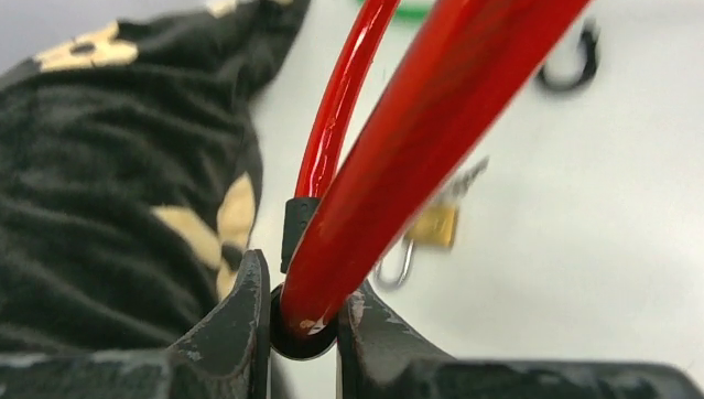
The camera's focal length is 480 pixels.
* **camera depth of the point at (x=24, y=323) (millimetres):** 277
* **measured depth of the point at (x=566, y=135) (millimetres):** 337
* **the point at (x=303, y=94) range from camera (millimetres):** 499
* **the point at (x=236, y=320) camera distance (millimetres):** 90
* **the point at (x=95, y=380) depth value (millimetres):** 32
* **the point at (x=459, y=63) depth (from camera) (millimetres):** 57
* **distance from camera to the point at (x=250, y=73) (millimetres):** 507
